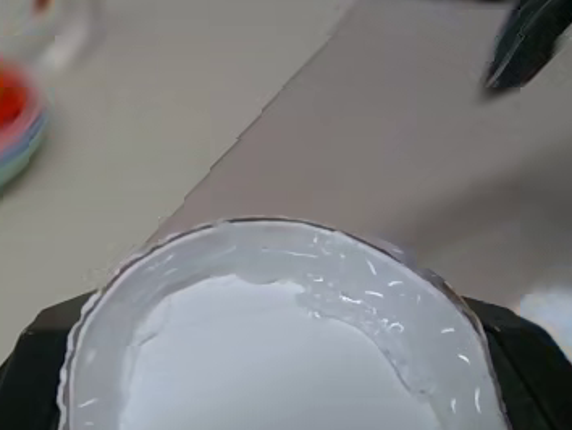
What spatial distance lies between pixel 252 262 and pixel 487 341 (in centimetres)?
2.7

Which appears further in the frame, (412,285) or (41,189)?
(41,189)

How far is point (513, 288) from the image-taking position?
13.86 inches

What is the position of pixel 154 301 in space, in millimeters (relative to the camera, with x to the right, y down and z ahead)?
(-15, 10, 70)

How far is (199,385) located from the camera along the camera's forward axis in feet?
0.213

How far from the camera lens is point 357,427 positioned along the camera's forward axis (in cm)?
6.4

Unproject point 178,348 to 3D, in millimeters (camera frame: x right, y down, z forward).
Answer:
(-12, 14, 67)

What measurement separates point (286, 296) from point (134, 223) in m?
0.320

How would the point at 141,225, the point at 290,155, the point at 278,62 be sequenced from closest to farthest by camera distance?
the point at 141,225 < the point at 290,155 < the point at 278,62

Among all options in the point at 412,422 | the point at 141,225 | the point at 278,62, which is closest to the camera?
the point at 412,422

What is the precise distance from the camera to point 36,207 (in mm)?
384

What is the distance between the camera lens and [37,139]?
1.355 ft

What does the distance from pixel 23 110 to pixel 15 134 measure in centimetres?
4.4

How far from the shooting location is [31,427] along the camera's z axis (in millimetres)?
59

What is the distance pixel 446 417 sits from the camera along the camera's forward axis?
0.065 meters

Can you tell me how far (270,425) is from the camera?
0.064 m

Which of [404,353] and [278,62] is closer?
[404,353]

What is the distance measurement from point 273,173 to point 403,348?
14.52 inches

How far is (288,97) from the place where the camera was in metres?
0.525

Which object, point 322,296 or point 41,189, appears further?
point 41,189

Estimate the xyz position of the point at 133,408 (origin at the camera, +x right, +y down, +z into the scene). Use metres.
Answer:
(-0.015, 0.020, 0.062)
